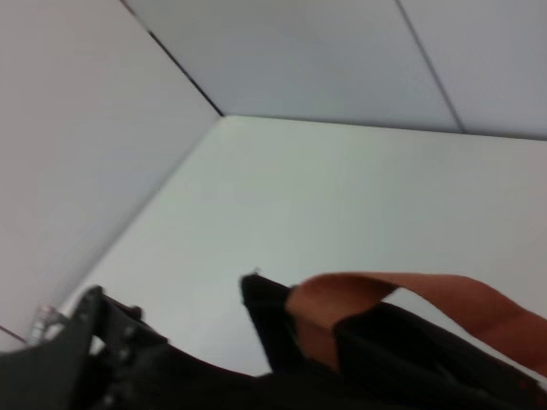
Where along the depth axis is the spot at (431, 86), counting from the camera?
51.0 centimetres
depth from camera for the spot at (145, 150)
80.8 centimetres
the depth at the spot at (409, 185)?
53.9 centimetres
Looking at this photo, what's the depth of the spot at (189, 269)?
65.8 centimetres
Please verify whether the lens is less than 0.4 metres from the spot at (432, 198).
no
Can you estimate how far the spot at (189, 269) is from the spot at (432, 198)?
28.9 centimetres
